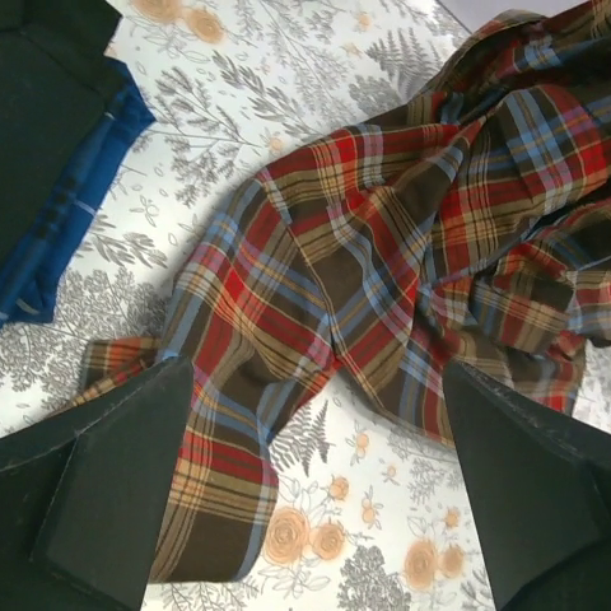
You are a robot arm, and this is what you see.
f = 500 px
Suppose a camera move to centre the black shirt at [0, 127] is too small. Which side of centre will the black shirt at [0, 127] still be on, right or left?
left
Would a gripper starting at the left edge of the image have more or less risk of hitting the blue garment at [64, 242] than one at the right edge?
more
